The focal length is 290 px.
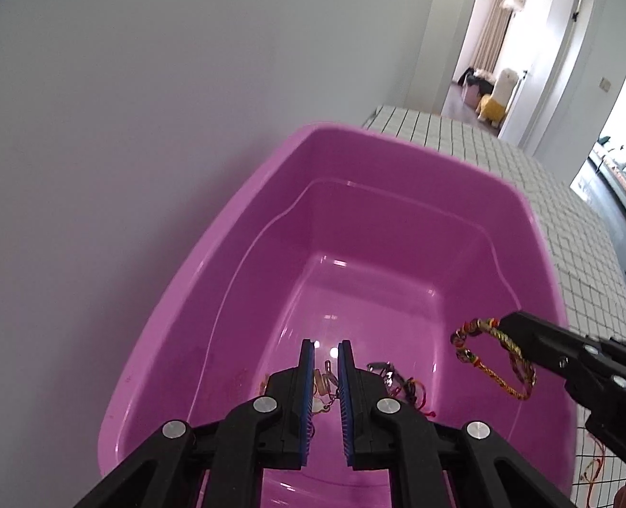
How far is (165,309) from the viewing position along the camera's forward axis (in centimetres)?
13.6

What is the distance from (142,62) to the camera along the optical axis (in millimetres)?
110

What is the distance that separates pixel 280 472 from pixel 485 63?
6.067 meters

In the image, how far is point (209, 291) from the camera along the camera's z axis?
0.168m

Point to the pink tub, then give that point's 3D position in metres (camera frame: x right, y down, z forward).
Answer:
(249, 222), at (-0.045, -0.022, 0.203)

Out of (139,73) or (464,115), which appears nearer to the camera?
(139,73)

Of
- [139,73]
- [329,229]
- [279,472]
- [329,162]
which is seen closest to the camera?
[139,73]

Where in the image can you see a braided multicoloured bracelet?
[492, 362]

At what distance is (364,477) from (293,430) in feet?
0.798

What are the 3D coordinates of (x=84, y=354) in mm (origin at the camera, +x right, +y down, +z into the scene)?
(-144, 59, 133)

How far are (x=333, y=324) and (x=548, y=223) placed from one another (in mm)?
622

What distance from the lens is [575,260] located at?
19.00 inches

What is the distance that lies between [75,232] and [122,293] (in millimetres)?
61

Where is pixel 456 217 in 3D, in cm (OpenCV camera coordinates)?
(16.3, -4.4, 30.5)

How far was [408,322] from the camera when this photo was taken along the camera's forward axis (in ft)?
1.151

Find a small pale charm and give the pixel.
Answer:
[318, 405]

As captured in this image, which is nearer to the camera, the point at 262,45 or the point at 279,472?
the point at 262,45

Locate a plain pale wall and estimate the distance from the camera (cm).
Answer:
[134,98], 11.8 cm

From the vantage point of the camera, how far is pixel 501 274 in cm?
25.1

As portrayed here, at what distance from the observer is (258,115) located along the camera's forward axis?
0.246 metres

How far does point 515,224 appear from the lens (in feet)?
0.796
